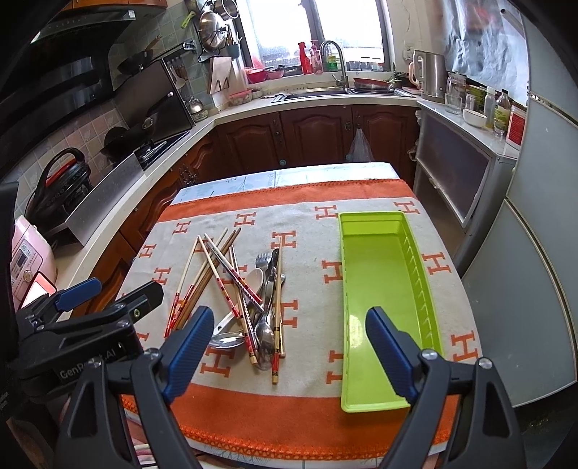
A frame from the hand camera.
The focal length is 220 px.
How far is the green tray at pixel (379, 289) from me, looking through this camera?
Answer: Around 30.6 cm
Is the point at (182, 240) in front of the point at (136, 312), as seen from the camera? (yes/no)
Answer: No
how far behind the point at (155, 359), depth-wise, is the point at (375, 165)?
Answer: Around 48.7 cm
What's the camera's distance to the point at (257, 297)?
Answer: Around 30.8 cm
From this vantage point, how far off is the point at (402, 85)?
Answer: Around 98.1 cm
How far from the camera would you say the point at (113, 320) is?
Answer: Around 8.7 cm
